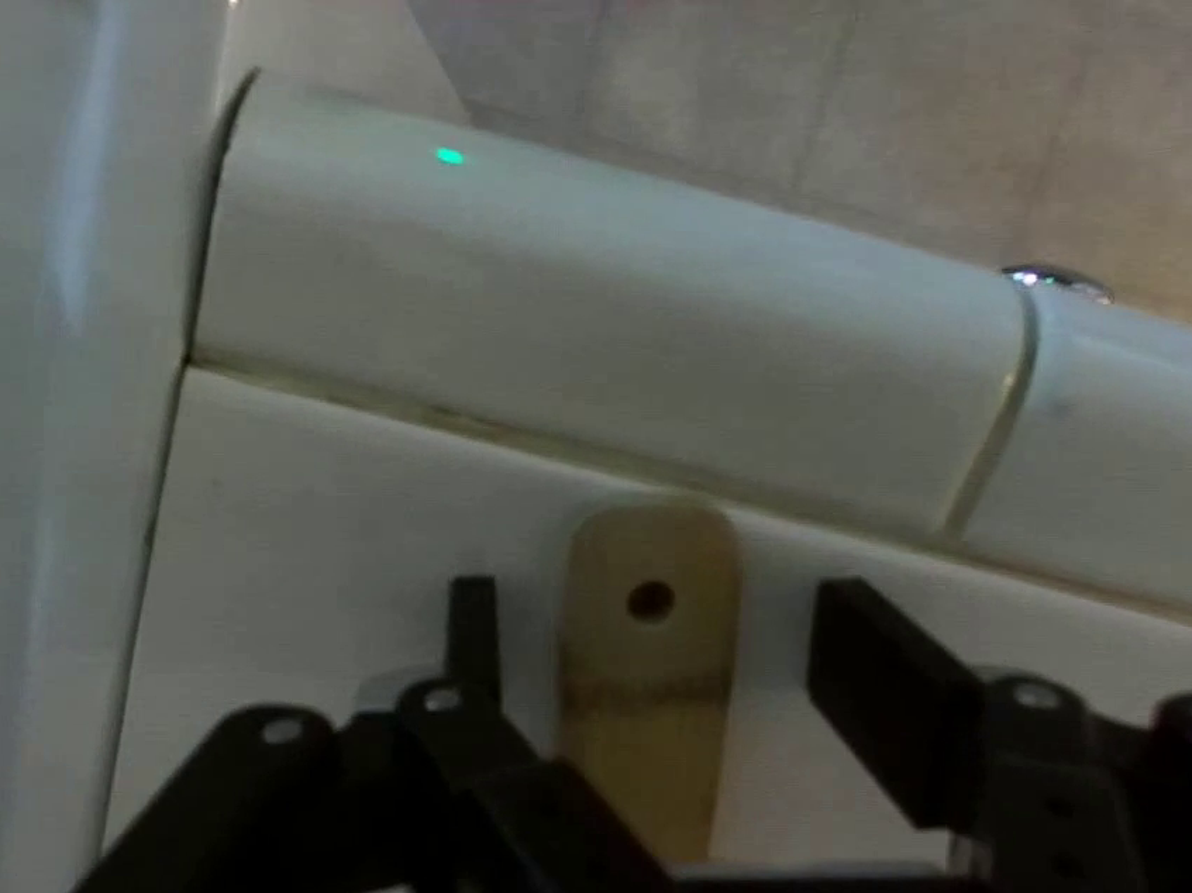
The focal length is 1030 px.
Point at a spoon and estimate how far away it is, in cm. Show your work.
Pixel: (648, 768)
Endpoints: (559, 671), (731, 686)
Size in the image = sqrt((731 - 559)^2 + (686 - 671)^2) = 173 px
True size: about 2.7 cm
Distance from the camera = focal length * true size / size in the image = 1030 * 2.7 / 173 = 16.1 cm
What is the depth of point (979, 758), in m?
0.107
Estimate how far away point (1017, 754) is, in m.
0.106
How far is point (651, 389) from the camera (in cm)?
15.9
